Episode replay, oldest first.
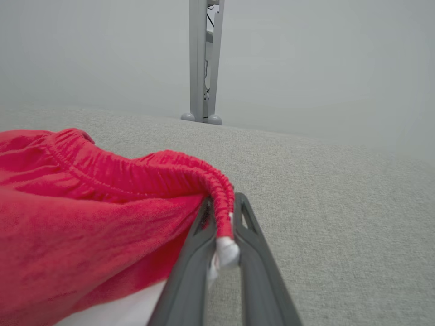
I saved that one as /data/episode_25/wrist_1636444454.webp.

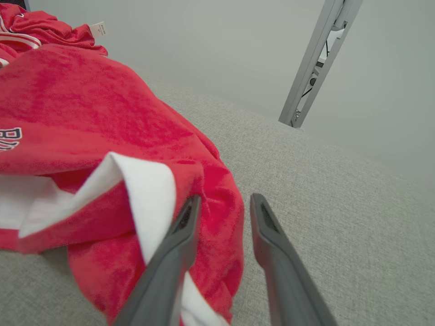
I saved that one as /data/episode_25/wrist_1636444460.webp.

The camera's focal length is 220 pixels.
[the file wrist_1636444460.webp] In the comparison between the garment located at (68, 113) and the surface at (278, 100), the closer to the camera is the garment located at (68, 113).
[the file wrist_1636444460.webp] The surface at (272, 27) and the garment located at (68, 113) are 53 cm apart.
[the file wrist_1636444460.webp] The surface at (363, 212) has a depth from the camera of 21 cm.
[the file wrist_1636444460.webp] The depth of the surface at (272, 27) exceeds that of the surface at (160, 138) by 39 cm.
